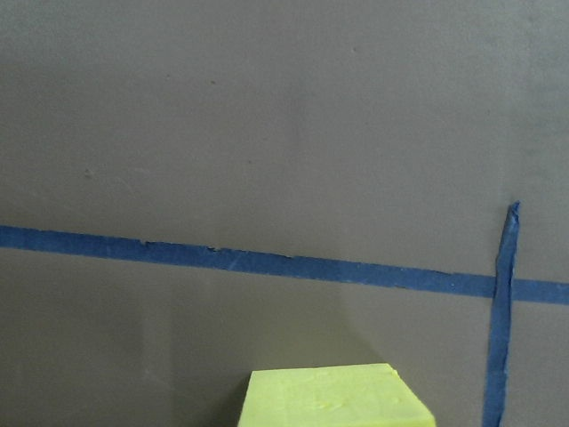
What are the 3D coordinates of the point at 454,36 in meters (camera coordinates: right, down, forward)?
(0.080, -0.084, 0.193)

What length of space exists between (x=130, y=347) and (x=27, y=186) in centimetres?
8.6

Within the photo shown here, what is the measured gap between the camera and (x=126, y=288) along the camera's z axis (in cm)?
18.4

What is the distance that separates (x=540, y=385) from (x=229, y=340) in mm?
141

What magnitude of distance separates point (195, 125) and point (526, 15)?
165 mm

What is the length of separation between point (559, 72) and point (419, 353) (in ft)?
0.48

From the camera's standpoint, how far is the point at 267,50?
0.19 meters

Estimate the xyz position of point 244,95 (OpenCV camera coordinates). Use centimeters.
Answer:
(-1.8, -5.5, 19.0)

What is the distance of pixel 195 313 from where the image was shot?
184 millimetres

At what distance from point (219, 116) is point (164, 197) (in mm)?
45

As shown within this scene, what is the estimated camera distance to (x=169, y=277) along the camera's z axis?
185 millimetres

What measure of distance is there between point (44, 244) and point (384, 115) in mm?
165

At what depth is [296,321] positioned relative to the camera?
18.5 cm

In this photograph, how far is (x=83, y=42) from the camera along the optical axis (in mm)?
190

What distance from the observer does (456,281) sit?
187 mm

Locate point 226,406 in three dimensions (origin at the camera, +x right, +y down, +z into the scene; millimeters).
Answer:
(-26, 84, 182)

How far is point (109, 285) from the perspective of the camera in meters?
0.18

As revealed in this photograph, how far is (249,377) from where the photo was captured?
0.18m
